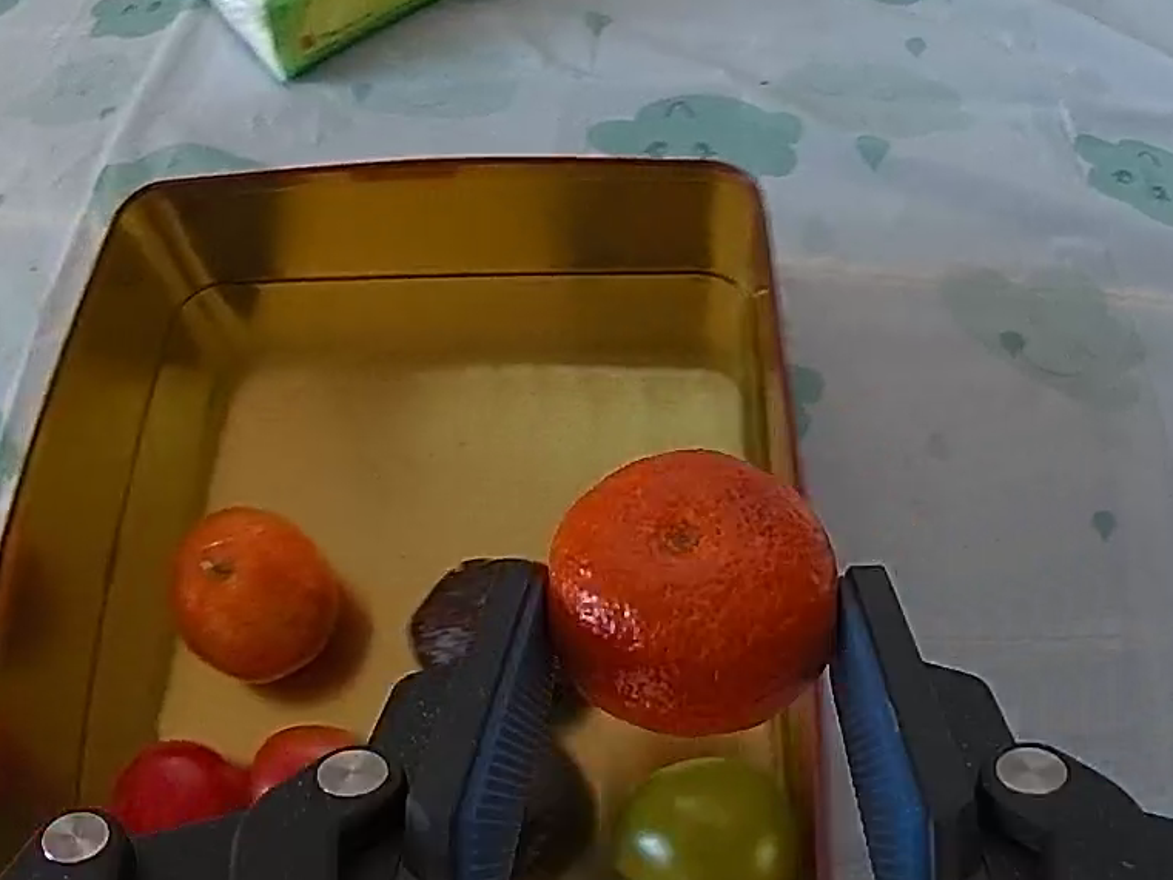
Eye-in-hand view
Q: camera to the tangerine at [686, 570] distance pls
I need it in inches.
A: About 4.3 inches from the camera.
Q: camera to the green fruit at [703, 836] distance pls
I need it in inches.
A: About 6.5 inches from the camera.
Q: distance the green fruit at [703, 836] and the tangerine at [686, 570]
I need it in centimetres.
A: Roughly 8.7 centimetres in a straight line.
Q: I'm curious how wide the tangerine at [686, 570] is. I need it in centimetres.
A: Approximately 3.4 centimetres.
